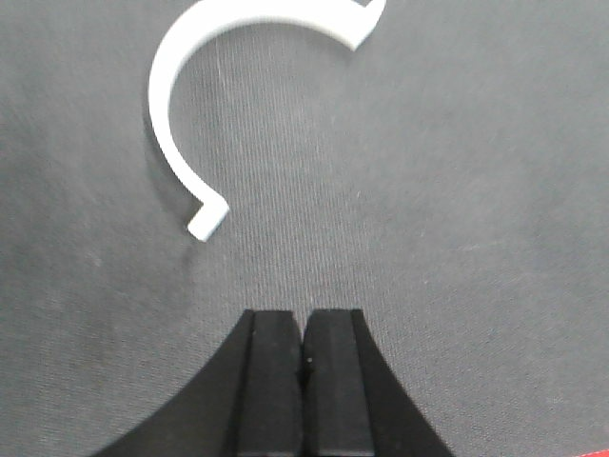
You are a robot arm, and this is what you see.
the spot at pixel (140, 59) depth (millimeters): 289
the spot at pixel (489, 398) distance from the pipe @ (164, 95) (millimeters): 259
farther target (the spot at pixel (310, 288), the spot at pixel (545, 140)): spot at pixel (545, 140)
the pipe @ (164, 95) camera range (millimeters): 281
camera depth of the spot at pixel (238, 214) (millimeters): 276
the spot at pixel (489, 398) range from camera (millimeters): 273
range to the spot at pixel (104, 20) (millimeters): 292
